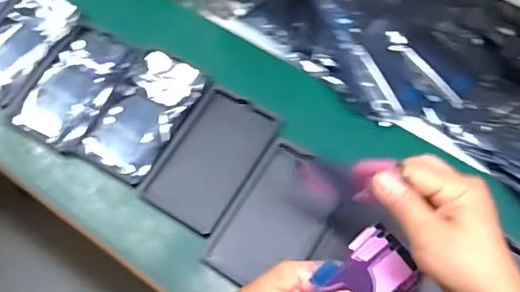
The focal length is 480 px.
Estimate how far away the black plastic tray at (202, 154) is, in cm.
53.2
